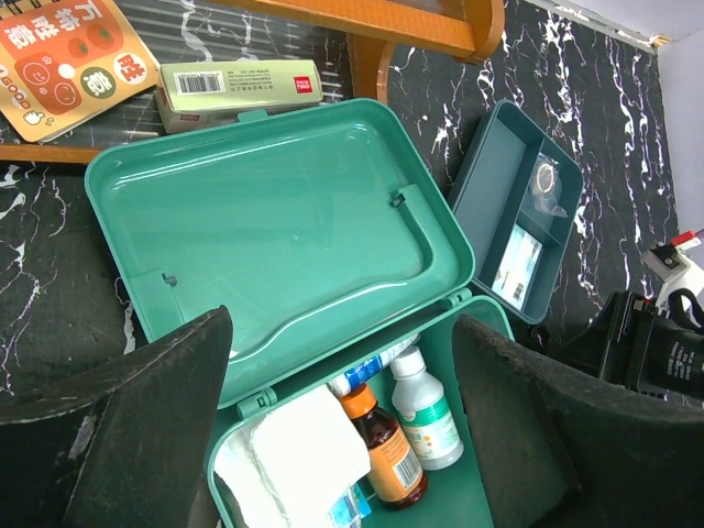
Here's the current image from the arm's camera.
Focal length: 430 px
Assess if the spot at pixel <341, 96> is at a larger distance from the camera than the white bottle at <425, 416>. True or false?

True

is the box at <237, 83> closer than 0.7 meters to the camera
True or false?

True

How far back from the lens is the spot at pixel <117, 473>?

0.077 meters

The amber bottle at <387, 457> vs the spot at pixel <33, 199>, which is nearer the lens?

The spot at pixel <33, 199>

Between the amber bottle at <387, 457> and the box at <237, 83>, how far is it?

0.299 meters

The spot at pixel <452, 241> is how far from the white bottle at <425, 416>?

0.148 meters

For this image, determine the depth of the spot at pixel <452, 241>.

0.313 meters

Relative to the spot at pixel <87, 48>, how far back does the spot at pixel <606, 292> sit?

0.256 meters

